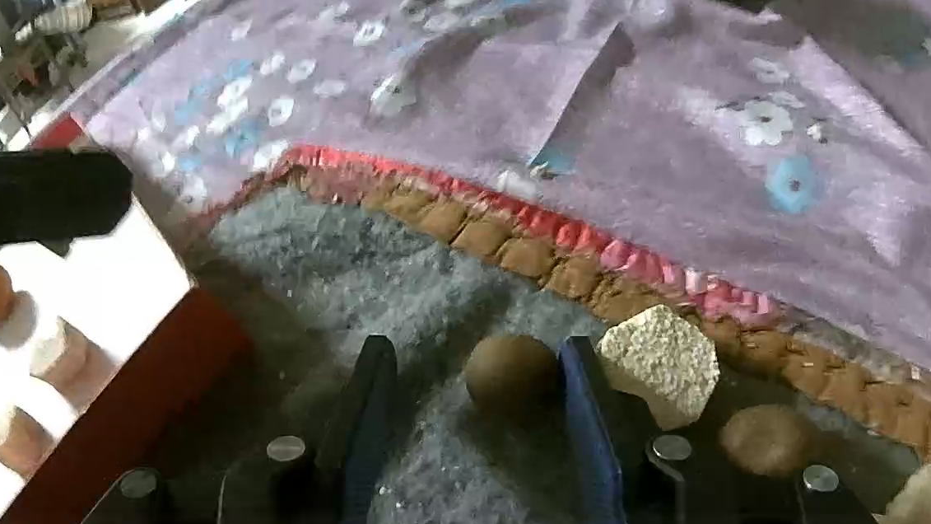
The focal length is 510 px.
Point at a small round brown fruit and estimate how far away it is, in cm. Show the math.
Position in the image: (512, 376)
Endpoints: (512, 335), (512, 414)
Size in pixels = 414 - 335 = 79 px
Real size ~ 1.9 cm
Depth = focal length * real size / size in pixels = 510 * 1.9 / 79 = 12.3 cm
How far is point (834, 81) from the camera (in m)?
0.172
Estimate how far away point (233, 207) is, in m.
0.190
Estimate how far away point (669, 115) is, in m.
0.187
